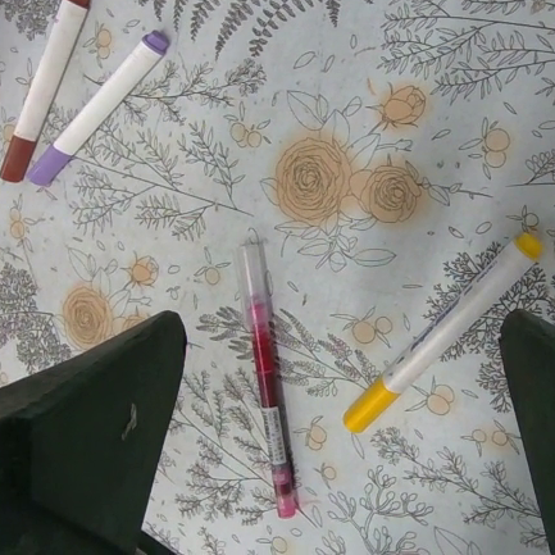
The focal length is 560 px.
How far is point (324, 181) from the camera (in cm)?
26.8
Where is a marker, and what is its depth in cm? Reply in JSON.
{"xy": [518, 254], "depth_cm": 22.6}
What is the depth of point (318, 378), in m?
0.279
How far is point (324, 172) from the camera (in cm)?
26.8
